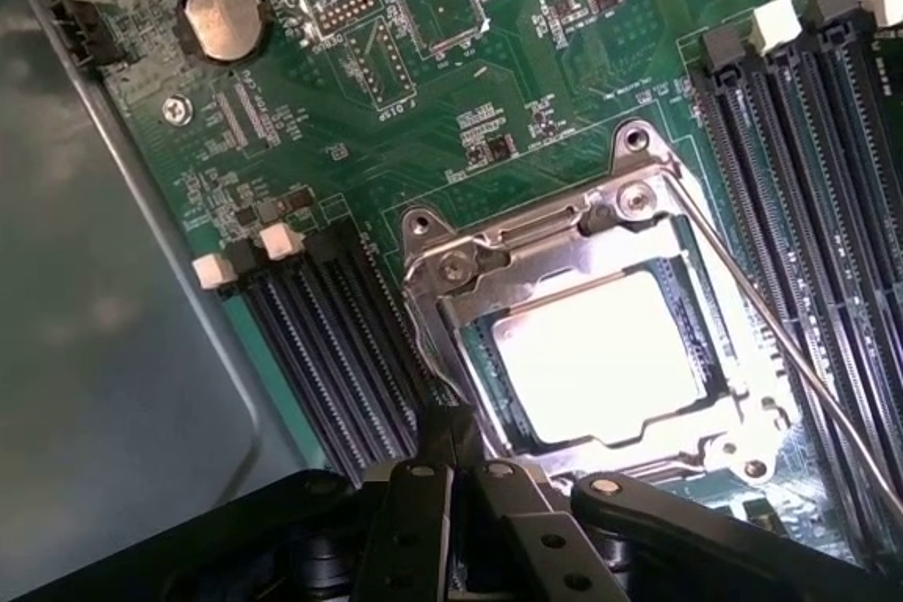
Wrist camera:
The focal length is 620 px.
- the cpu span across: 43 mm
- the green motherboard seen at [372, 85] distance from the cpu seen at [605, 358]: 89 mm
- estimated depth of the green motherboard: 153 mm
